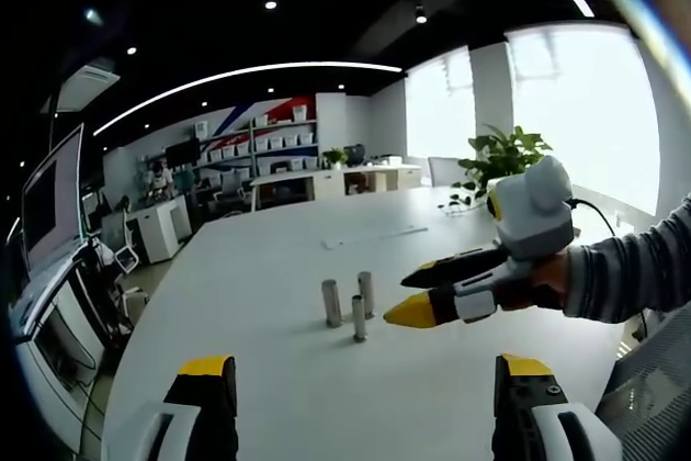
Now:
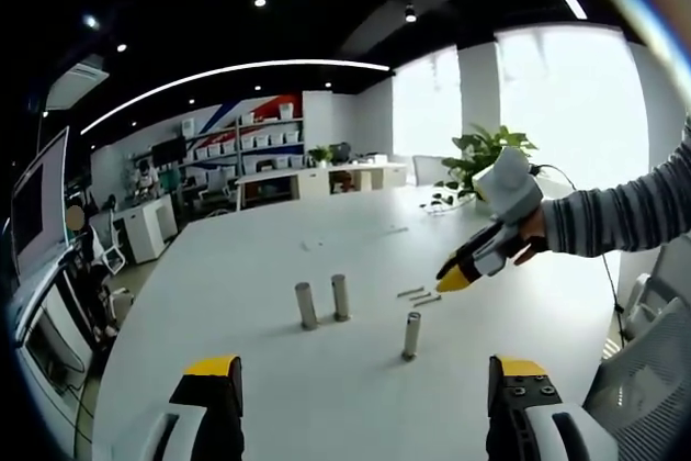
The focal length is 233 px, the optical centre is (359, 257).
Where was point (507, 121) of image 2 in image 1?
[521, 121]
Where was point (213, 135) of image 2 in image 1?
[227, 137]
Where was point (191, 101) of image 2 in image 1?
[204, 104]
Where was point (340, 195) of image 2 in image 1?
[355, 197]
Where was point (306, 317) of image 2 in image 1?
[331, 314]
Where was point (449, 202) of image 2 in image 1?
[466, 203]
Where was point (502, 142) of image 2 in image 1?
[518, 142]
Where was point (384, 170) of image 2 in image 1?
[399, 172]
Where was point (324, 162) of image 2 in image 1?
[338, 164]
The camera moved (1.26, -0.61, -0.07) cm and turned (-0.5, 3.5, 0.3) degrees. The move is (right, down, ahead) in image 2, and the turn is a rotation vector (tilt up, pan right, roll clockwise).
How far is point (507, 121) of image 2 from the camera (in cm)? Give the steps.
In image 1: (521, 121)
Lens distortion: too large to triangulate
Estimated depth: about 194.7 cm
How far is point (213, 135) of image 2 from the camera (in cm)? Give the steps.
In image 1: (227, 137)
Lens distortion: too large to triangulate
Estimated depth: about 390.3 cm
